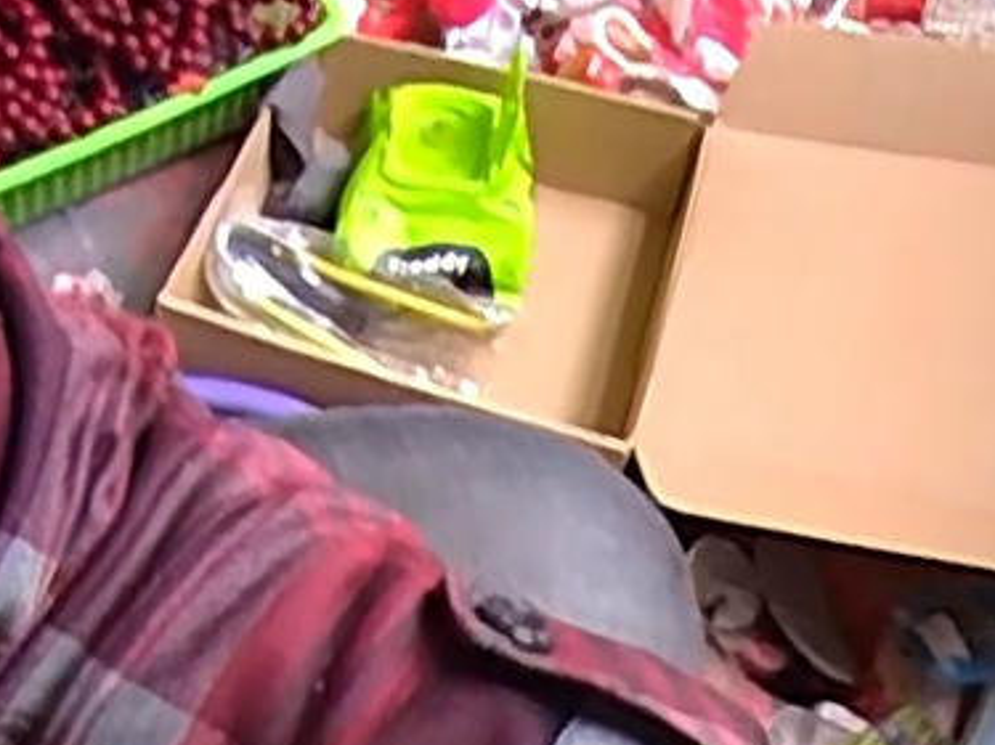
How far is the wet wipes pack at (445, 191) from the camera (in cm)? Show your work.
Edge pixels: (516, 44), (516, 307)
Real size ≈ 16.3 cm
Size in pixels = 307 − 44 = 263 px
Focal length ≈ 1670 px
Distance = focal length × real size / size in pixels = 1670 × 16.3 / 263 = 103.5 cm
